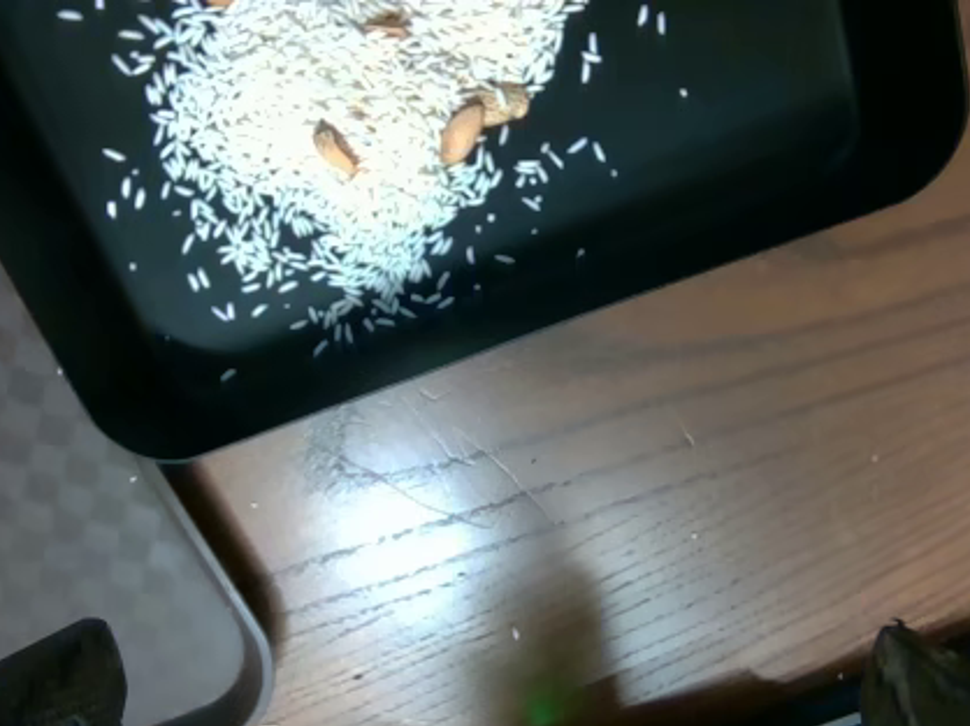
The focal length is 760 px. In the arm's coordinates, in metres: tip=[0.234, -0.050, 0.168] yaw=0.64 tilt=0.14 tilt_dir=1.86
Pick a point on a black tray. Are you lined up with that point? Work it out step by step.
Black tray: pixel (811, 131)
Going straight down, the gripper lands at: (461, 360)
Error right in the image ≈ 0.116 m
Error up in the image ≈ 0.078 m
Image right, in the arm's axes = (cos(yaw), sin(yaw)) = (cos(0.64), sin(0.64)) = (0.802, 0.597)
Image up, in the arm's axes = (-sin(yaw), cos(yaw)) = (-0.597, 0.802)
Move = error right * image right + error up * image up = 0.116 * (0.802, 0.597) + 0.078 * (-0.597, 0.802) = (0.046, 0.132) m
New position = tip + move = (0.234, -0.050) + (0.046, 0.132) = (0.280, 0.082) m
Length of the move = sqrt(0.046^2 + 0.132^2) = 0.140 m
Lined up (within 0.02 m)? 0.140 >= 0.02, so no
